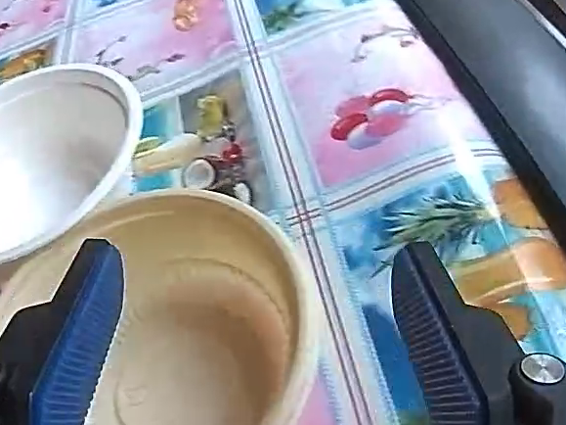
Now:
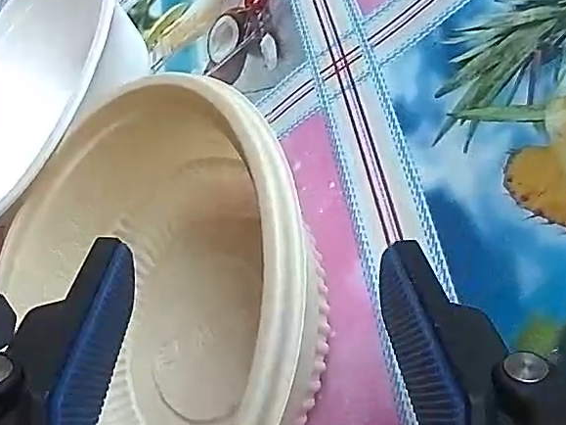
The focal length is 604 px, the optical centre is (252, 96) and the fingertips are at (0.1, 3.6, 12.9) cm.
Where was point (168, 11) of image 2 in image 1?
[142, 139]
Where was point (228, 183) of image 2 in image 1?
[211, 278]
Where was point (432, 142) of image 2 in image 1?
[369, 276]
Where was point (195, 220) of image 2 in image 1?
[173, 302]
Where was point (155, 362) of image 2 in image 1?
[121, 404]
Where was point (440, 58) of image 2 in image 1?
[380, 227]
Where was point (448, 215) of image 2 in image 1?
[377, 322]
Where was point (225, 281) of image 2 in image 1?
[192, 349]
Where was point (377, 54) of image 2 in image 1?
[333, 216]
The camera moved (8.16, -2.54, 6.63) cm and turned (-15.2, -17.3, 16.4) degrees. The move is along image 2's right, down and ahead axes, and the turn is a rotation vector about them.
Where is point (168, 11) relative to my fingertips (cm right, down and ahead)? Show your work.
Same point in image 1: (142, 139)
Lens distortion: small
Corrected for the turn = (142, 139) rotated by (15.2, 17.3, -16.4) degrees = (318, -18)
Disparity in x = 318 - 168 = 150 px
Pixels from centre = 318 - 252 = 66 px
Depth = (focal length · move right - pixels from centre · move ahead) / disparity = (604 · 8.16 - 66 · 6.63) / 150 = (4928.64 - 437.58) / 150 = 4491.06 / 150 = 29.9 cm
Right of the camera = (x - centre x) · depth / focal length = (168 - 252) · 29.9 / 604 = -4.2 cm
Down from the camera = (y - centre y) · depth / focal length = (11 - 96) · 29.9 / 604 = -4.2 cm
Offset = (right, down, depth) - fingertips = (-4.2, -4.2, 29.9) - (0.1, 3.6, 12.9) = (-4.3, -7.8, 17.0) cm
Between the fingers? no
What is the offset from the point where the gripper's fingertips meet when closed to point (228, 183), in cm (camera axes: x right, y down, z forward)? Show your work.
Same point in image 1: (211, 278)
Lens distortion: small
Corrected for the turn = (211, 278) rotated by (15.2, 17.3, -16.4) degrees = (423, 95)
Disparity in x = 423 - 228 = 195 px
Pixels from centre = 423 - 252 = 171 px
Depth = (focal length · move right - pixels from centre · move ahead) / disparity = (604 · 8.16 - 171 · 6.63) / 195 = (4928.64 - 1133.73) / 195 = 3794.91 / 195 = 19.5 cm
Right of the camera = (x - centre x) · depth / focal length = (228 - 252) · 19.5 / 604 = -0.8 cm
Down from the camera = (y - centre y) · depth / focal length = (183 - 96) · 19.5 / 604 = 2.8 cm
Offset = (right, down, depth) - fingertips = (-0.8, 2.8, 19.5) - (0.1, 3.6, 12.9) = (-0.9, -0.8, 6.6) cm
Between the fingers? no
